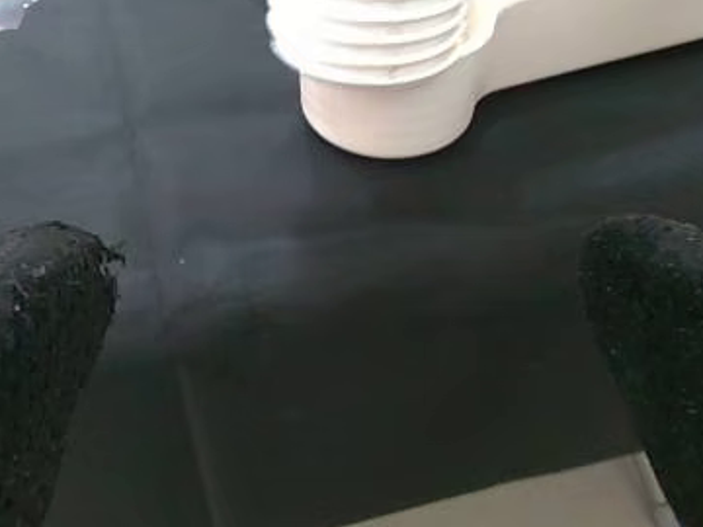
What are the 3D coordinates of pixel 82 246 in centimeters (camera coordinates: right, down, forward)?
(-3.1, -0.2, 9.0)

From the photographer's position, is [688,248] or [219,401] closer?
[688,248]

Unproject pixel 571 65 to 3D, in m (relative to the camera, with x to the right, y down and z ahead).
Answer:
(0.069, -0.063, 0.252)

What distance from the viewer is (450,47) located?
0.21 meters

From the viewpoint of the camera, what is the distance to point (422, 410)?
23.0 centimetres

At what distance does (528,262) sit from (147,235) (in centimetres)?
10.2

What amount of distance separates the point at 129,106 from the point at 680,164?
6.66 inches

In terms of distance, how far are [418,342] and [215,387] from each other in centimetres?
5.5

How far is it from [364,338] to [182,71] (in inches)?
4.58

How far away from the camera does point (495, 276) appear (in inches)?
8.33

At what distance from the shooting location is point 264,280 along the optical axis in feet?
0.67

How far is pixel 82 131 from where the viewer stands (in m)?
0.24

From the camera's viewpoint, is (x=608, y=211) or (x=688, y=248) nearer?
(x=688, y=248)

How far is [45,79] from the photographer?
0.26 m

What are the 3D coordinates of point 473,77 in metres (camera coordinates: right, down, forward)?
(0.035, -0.054, 0.227)

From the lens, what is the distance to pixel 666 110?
25.0cm

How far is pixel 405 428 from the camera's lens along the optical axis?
23.2 centimetres

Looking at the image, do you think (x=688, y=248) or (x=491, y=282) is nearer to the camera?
(x=688, y=248)

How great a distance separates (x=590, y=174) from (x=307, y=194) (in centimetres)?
8.1

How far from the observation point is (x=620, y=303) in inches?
3.70

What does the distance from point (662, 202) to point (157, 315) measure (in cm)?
14.0
